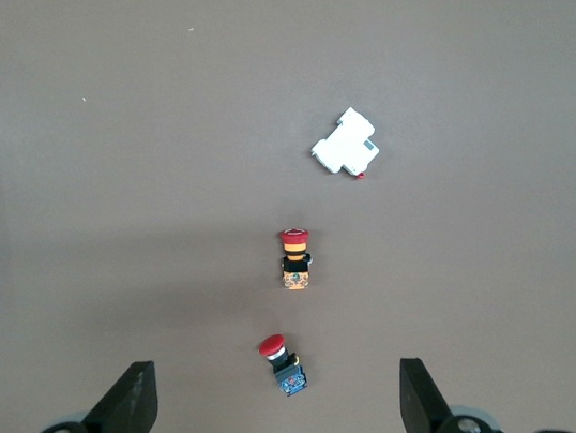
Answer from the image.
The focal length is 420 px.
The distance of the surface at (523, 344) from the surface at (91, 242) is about 0.632 m.
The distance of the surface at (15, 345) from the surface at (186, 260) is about 0.266 m.
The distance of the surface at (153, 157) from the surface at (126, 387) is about 0.467 m.
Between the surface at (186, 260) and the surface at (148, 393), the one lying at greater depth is the surface at (186, 260).
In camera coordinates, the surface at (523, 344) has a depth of 0.593 m.
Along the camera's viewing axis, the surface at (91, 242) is 0.570 m out.
